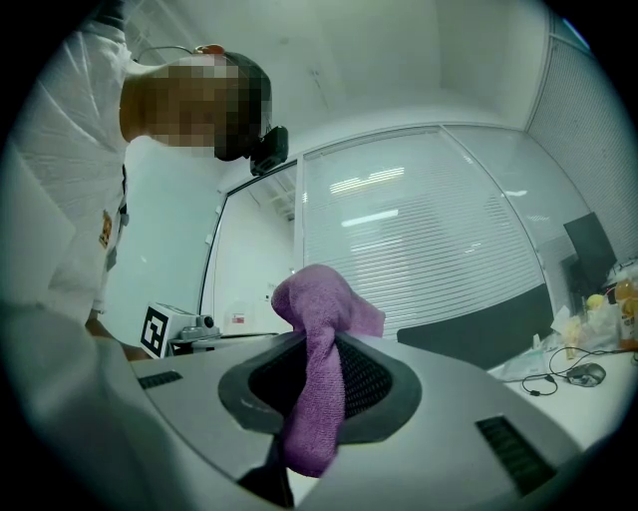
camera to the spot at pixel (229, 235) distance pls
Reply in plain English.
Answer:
Maybe 173.4 cm.
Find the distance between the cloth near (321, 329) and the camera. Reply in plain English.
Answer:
Somewhere near 9.9 cm.
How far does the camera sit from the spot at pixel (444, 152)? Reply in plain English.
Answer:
It's about 74.5 cm away.
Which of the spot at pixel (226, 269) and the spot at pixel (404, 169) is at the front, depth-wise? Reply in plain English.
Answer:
The spot at pixel (404, 169) is closer.
